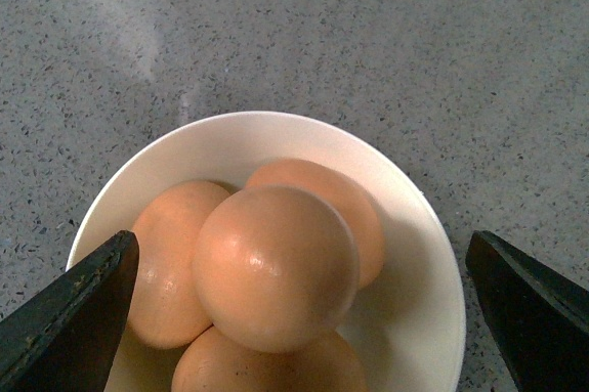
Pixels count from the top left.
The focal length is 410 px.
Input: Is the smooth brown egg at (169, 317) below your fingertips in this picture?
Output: yes
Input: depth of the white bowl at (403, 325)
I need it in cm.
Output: 13.4 cm
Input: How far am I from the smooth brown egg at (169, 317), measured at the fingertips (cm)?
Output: 5.0 cm
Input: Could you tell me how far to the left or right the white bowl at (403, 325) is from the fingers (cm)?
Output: 3.9 cm to the right
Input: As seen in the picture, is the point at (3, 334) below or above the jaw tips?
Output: below
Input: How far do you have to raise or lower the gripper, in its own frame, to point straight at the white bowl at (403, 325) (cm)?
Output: 4.7 cm down
